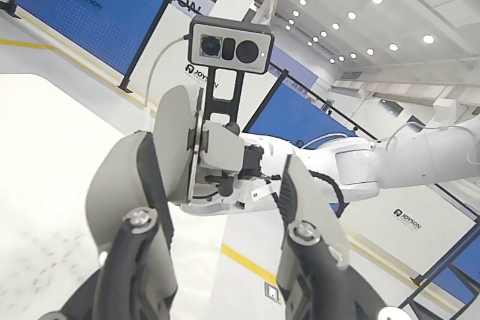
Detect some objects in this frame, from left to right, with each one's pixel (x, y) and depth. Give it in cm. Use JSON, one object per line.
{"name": "white partition panel", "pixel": [173, 69], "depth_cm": 300.3}
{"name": "blue partition panel", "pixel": [288, 116], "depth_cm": 308.5}
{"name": "white partition panel", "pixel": [415, 226], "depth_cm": 346.3}

